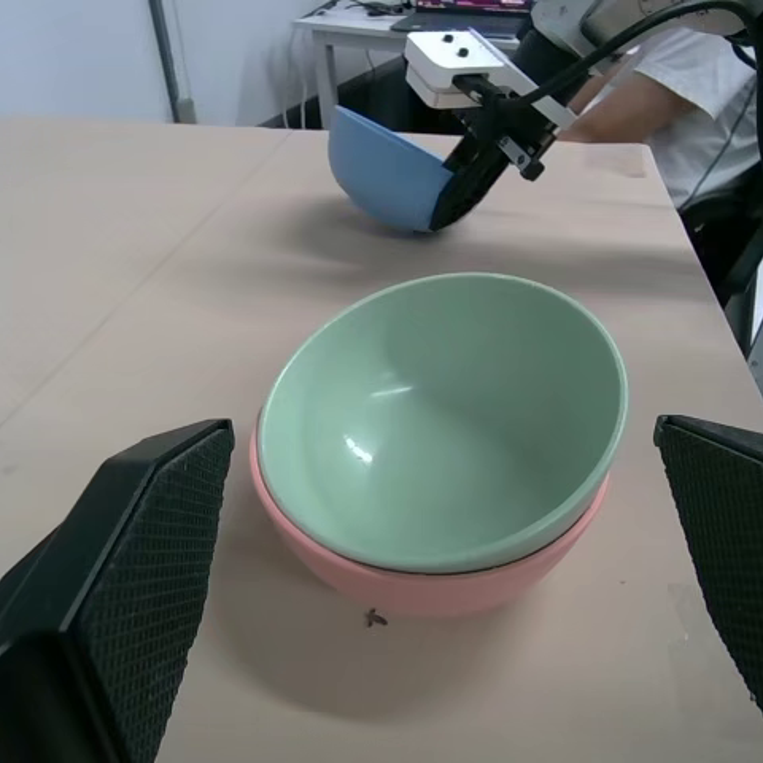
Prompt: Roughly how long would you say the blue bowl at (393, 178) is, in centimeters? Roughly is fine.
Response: Roughly 9 centimeters.

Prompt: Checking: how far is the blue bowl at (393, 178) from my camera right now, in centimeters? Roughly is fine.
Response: Roughly 45 centimeters.

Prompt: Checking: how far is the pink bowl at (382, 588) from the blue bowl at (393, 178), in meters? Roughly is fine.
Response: Roughly 0.33 meters.

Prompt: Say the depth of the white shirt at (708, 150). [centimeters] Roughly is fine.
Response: Roughly 90 centimeters.

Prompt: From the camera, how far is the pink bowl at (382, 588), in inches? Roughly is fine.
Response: Roughly 8 inches.

